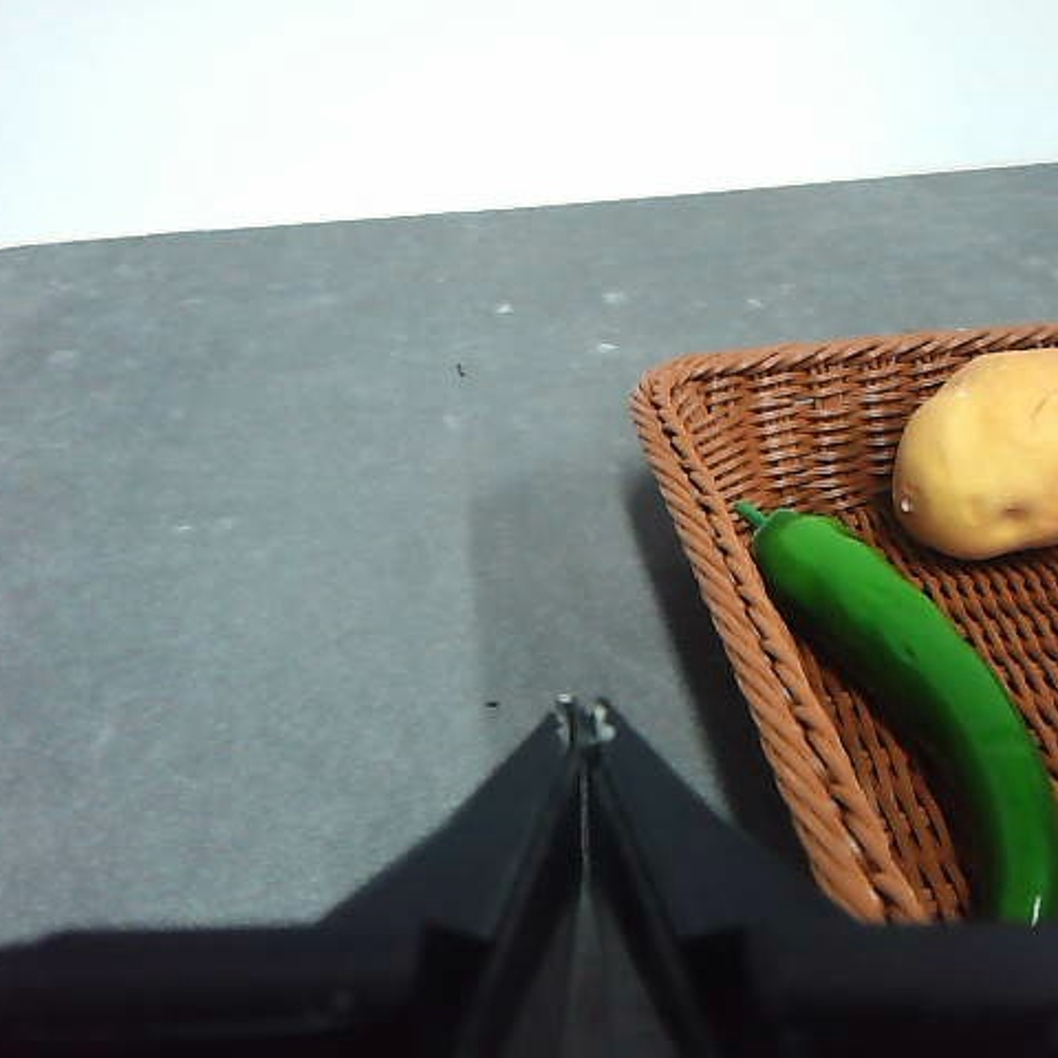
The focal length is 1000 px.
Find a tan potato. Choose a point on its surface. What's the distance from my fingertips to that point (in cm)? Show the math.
Where the fingertips would meet: pixel (582, 732), depth: about 13.3 cm
Tan potato: pixel (1030, 446), depth: about 29.9 cm
Forward = object depth - fingertip depth = 29.9 - 13.3 = 16.6 cm
Right of the fingertips: about 13.3 cm
Down from the fingertips: about -5.2 cm
Total distance = sqrt(forward^2 + right^2 + down^2) = sqrt(16.6^2 + 13.3^2 + (-5.2)^2) = 21.9 cm
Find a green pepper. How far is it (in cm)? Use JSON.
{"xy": [891, 640], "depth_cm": 26.4}
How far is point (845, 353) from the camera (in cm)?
36.1
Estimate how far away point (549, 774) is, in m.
0.11
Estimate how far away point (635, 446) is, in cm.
43.7
